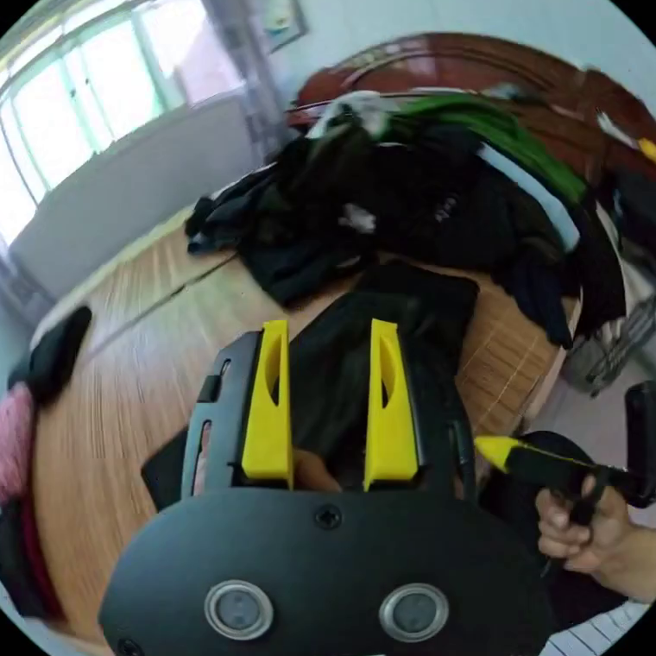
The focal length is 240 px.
[INFO] the surface at column 203, row 353 depth from viewpoint: 811 mm
[INFO] the surface at column 469, row 255 depth from viewpoint: 797 mm
[INFO] the surface at column 226, row 158 depth from viewpoint: 3298 mm
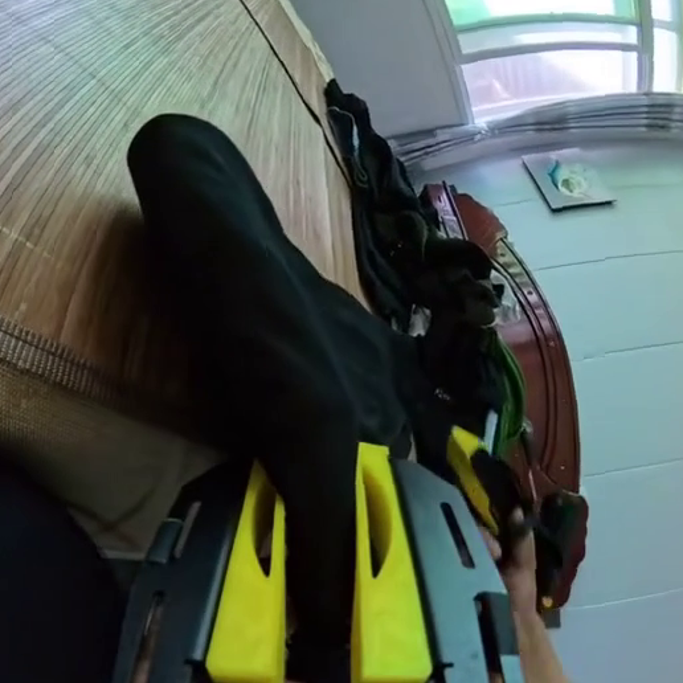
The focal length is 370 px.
[INFO] the surface at column 283, row 133 depth from viewpoint: 1113 mm
[INFO] the surface at column 535, row 180 depth from viewpoint: 4479 mm
[INFO] the surface at column 528, row 324 depth from viewpoint: 3371 mm
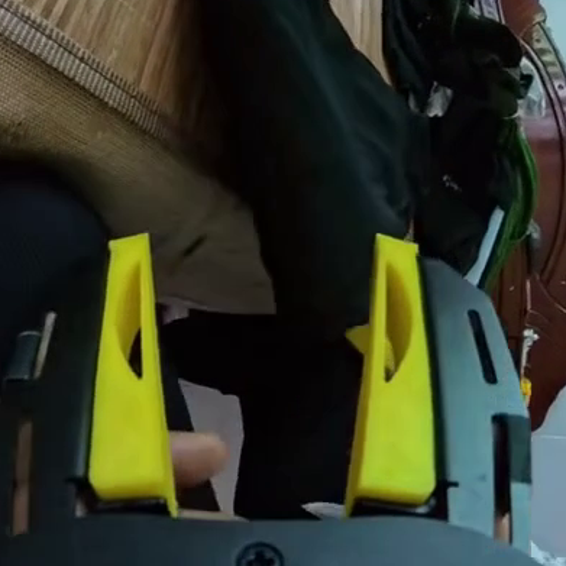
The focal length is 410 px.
[INFO] the surface at column 267, row 0 depth from viewpoint: 340 mm
[INFO] the surface at column 562, row 297 depth from viewpoint: 2631 mm
[INFO] the surface at column 545, row 152 depth from viewpoint: 2833 mm
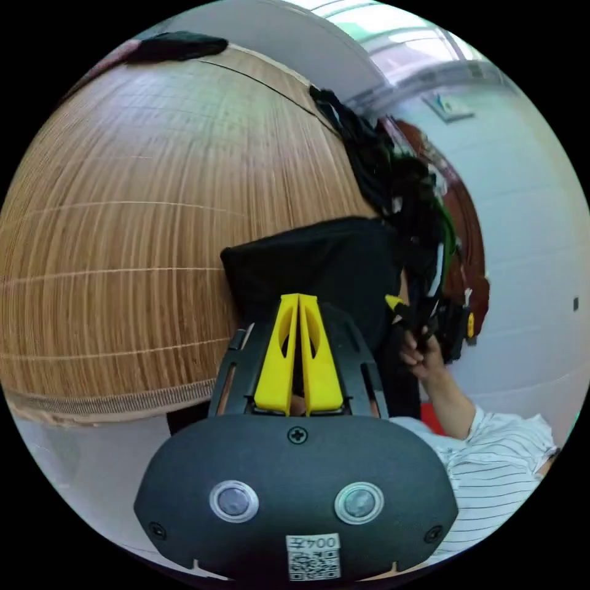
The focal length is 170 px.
[INFO] the surface at column 433, row 232 depth from viewpoint: 1260 mm
[INFO] the surface at column 225, row 313 depth from viewpoint: 316 mm
[INFO] the surface at column 361, row 169 depth from viewpoint: 982 mm
